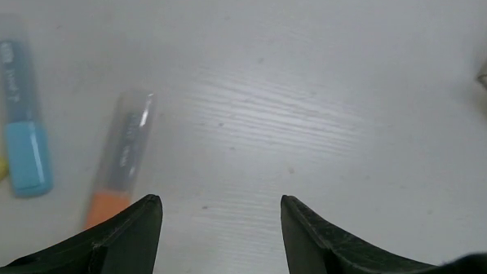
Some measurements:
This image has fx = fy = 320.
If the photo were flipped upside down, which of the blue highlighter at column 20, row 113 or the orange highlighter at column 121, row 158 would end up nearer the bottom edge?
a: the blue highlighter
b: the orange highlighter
a
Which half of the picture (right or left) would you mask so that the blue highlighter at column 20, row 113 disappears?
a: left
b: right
a
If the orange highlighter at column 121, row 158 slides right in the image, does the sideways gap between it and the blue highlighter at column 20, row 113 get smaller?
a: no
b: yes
a
